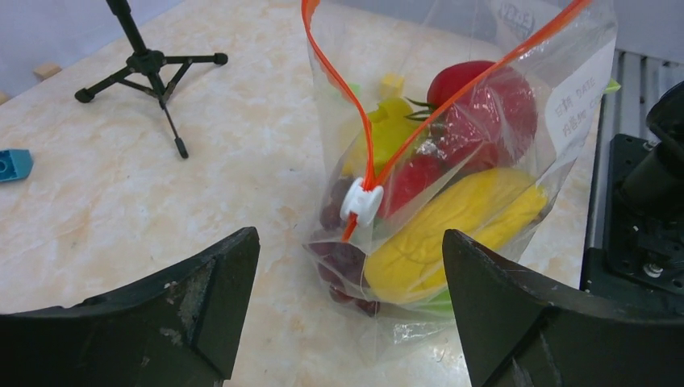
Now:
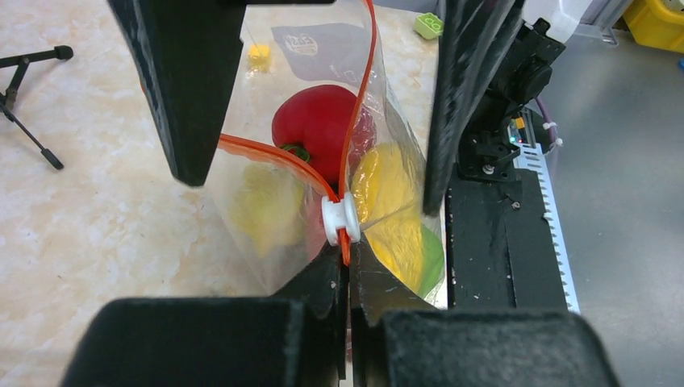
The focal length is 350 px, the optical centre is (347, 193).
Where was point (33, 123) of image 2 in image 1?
[178, 114]
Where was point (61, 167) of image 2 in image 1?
[186, 156]
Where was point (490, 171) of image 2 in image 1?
[656, 273]
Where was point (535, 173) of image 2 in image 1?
out of view
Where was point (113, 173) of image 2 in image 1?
[225, 172]
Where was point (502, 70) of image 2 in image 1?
out of view
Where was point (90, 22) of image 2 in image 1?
[249, 36]
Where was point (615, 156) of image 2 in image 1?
out of view
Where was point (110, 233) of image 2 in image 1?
[205, 229]
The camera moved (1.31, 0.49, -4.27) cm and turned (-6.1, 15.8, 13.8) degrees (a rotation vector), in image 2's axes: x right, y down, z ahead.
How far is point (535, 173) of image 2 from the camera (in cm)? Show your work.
Match in image 1: out of view, so can't triangulate
Depth ≈ 42.9 cm
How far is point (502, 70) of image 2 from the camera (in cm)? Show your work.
Match in image 1: out of view, so can't triangulate
Depth ≈ 35.1 cm
